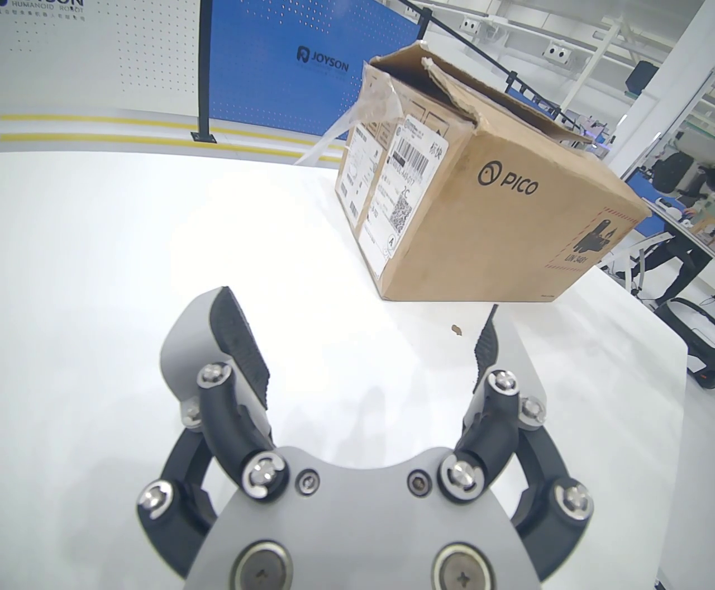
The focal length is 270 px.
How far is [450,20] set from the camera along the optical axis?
4.372 m

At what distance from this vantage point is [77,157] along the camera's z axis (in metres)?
0.267

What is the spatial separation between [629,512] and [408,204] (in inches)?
12.47

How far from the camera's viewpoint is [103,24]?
1.109 metres

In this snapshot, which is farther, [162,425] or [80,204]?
[80,204]

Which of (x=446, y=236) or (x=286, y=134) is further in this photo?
(x=286, y=134)

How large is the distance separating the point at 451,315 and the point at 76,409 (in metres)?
0.302

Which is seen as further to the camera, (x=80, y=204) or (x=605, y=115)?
(x=605, y=115)

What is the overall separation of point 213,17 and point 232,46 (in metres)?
0.154

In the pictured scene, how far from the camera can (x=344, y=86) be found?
6.435ft

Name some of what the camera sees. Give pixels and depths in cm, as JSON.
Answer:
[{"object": "box", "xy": [480, 208], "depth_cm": 22.2}]

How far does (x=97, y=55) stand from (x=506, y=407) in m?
2.172

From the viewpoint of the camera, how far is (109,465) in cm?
12.3

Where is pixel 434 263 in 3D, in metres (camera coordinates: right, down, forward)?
(0.067, -0.031, 0.256)

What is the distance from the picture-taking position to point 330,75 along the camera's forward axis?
6.071ft

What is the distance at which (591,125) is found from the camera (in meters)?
4.495

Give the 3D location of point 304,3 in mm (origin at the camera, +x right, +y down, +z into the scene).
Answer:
(-364, -1769, 1490)

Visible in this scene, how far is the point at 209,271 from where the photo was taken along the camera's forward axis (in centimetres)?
23.0
